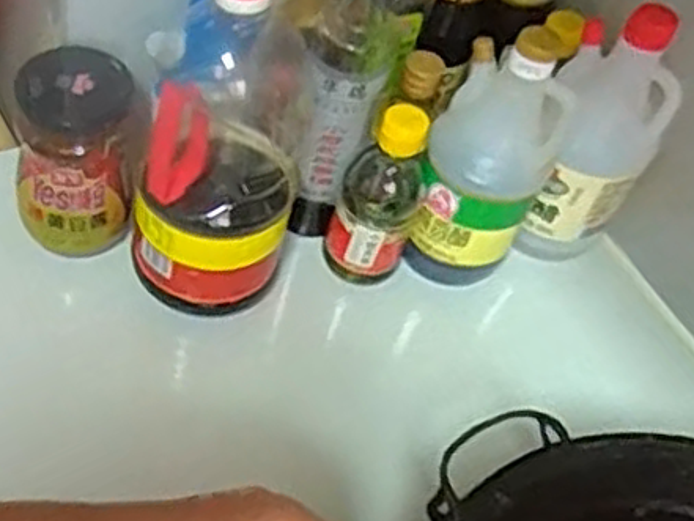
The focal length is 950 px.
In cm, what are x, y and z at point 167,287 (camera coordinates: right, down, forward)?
(-13.4, 2.0, 69.2)

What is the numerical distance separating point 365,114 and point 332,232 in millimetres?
111

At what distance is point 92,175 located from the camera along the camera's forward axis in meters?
0.65

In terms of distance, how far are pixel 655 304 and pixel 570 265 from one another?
0.07 m

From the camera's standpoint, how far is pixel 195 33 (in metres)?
0.64

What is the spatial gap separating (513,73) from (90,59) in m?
0.28

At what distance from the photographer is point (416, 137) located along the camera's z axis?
0.67m

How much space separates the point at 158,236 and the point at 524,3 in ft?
1.17

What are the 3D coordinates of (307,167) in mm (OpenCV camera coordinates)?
(-33, -70, 722)

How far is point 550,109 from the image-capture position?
2.246 feet

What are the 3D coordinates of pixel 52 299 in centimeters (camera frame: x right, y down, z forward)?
(-25.3, 3.4, 78.7)

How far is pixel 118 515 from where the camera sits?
0.38 meters

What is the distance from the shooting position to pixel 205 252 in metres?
0.66

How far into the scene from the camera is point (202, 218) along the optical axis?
0.64 metres

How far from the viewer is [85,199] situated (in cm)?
66.8

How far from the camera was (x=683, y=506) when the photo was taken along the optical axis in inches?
23.75

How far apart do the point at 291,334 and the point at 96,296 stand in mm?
173

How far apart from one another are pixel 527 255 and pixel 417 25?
211 millimetres
